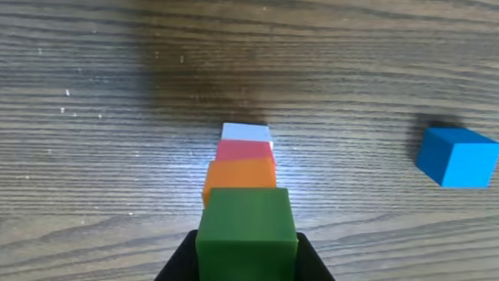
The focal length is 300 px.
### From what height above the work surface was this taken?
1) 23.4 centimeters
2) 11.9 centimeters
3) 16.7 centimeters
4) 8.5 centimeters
3

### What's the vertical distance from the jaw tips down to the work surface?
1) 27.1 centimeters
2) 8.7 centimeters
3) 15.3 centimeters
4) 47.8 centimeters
2

